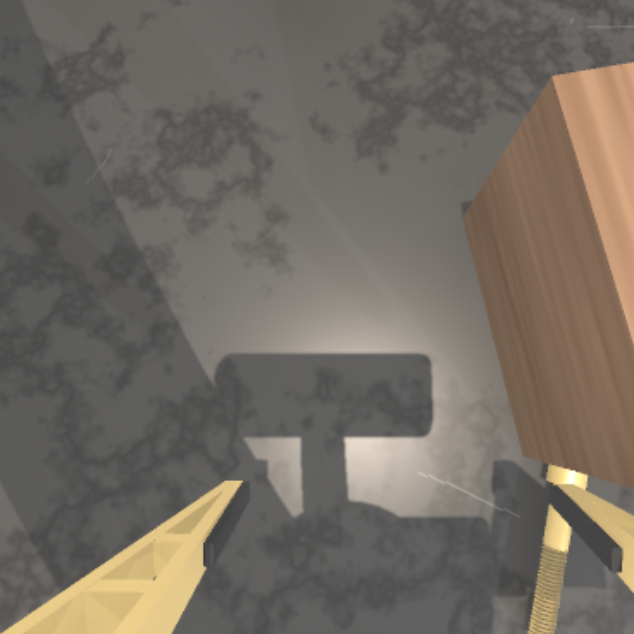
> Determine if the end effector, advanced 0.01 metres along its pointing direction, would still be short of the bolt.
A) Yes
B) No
A
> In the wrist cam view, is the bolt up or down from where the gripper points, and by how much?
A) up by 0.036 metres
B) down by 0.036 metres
B
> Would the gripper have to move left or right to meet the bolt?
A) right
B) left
A
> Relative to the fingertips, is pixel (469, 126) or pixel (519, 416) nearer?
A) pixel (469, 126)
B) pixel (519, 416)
B
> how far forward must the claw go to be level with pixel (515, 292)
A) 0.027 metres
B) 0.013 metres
A
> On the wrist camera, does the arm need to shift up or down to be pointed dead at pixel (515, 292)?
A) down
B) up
B
